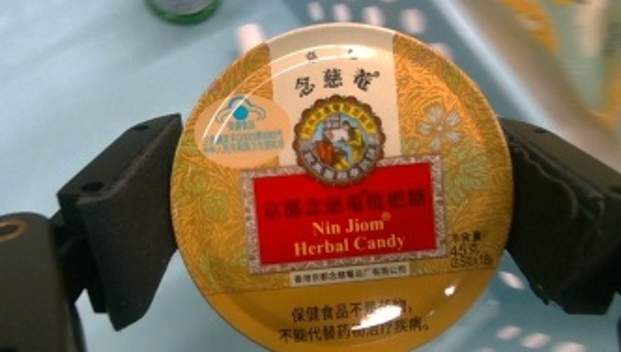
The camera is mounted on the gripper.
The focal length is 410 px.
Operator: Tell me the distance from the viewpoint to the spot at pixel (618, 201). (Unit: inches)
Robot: Around 2.5 in.
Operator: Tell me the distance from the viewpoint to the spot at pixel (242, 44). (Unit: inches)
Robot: Around 7.5 in.
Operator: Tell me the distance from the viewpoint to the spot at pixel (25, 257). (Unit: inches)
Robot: Around 2.4 in.
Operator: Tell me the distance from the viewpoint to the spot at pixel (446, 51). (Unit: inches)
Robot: Around 5.3 in.
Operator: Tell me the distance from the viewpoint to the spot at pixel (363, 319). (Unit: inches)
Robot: Around 3.0 in.
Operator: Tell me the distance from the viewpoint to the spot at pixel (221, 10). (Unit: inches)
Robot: Around 8.2 in.
